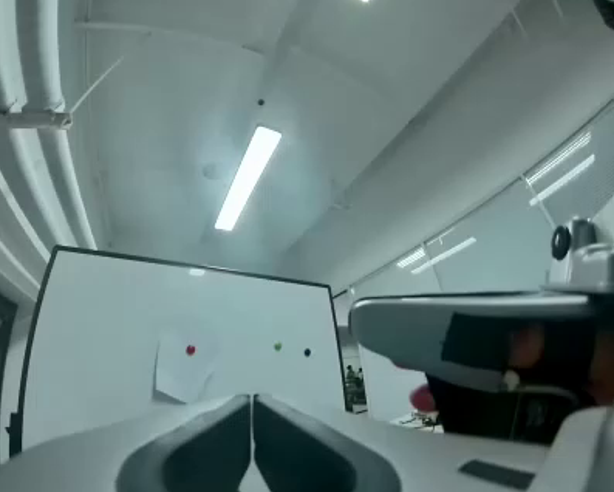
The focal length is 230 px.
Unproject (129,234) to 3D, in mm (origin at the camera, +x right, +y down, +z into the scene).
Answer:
(-2503, -249, 2732)

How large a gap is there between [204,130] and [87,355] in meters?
2.135

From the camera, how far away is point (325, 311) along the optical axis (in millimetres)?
1043

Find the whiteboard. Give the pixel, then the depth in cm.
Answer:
[93, 338], 45.7 cm

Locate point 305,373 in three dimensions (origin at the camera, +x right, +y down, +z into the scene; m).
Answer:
(0.011, 0.481, 0.813)

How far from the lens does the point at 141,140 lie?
72.23 inches

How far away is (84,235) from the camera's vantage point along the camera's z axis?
0.868 m

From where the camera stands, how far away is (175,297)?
0.684 m

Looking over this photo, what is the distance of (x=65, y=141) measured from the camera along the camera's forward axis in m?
0.528

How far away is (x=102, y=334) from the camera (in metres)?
0.480

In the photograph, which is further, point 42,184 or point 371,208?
point 371,208

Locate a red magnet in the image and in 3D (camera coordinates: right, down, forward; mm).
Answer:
(191,348), at (-357, 323, 623)

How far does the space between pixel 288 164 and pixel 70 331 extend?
2.473 meters

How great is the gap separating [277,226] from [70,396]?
3.084 m

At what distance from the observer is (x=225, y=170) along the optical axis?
240.7 centimetres

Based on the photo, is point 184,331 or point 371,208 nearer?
point 184,331

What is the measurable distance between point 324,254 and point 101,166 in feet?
10.962

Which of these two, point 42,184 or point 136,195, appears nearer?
point 42,184

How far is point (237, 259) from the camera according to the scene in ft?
12.397
